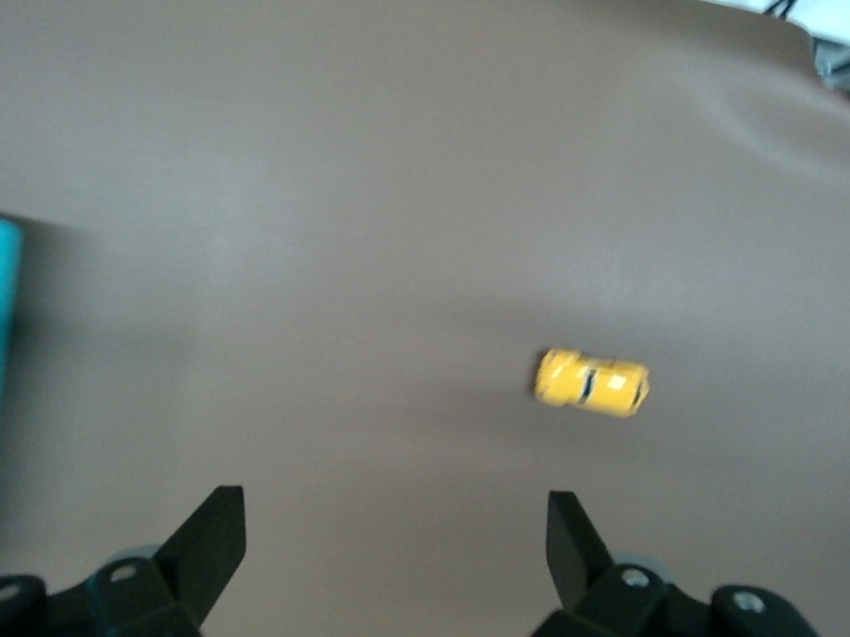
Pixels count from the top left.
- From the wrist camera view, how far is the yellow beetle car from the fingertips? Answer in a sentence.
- The yellow beetle car is located 14.0 inches from the end effector's fingertips.
